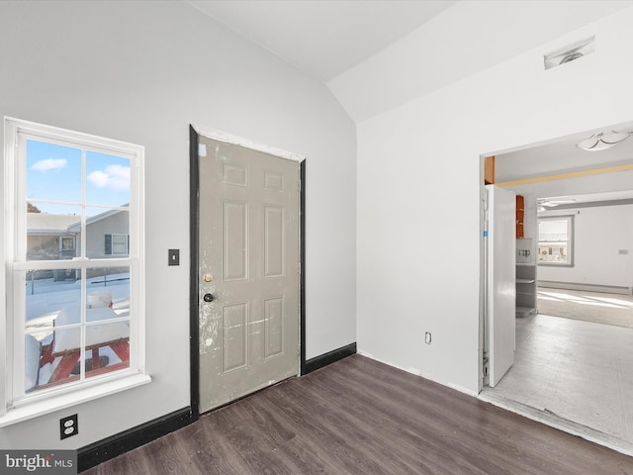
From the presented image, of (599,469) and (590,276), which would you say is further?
(590,276)

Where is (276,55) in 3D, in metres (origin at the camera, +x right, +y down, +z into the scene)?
(-0.40, -1.83, 2.76)

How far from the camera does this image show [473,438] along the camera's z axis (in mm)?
1978

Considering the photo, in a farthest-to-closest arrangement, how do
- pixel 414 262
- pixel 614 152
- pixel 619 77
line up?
pixel 614 152
pixel 414 262
pixel 619 77

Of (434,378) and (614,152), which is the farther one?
(614,152)

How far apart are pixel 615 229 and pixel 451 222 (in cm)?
895

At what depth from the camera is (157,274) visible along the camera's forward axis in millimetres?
2010

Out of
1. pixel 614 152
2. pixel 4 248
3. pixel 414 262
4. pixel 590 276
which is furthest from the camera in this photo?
pixel 590 276

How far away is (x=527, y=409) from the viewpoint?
229cm

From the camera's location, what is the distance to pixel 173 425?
6.72 feet

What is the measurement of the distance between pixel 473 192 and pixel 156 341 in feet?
9.64

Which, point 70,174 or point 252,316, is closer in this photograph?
point 70,174

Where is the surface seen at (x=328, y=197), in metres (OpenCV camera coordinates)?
(0.15, -0.47, 3.25)

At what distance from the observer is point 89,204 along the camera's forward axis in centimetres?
180

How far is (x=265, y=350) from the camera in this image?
2658 millimetres

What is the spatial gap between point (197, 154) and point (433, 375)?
307 cm

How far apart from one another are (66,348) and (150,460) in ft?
2.94

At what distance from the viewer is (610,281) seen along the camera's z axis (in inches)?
317

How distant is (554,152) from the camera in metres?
4.42

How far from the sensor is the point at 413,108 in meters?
3.00

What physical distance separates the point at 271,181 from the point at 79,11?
1.67 m

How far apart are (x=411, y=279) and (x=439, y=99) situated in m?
1.89

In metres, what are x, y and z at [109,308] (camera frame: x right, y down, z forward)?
(-1.42, 0.49, 1.88)
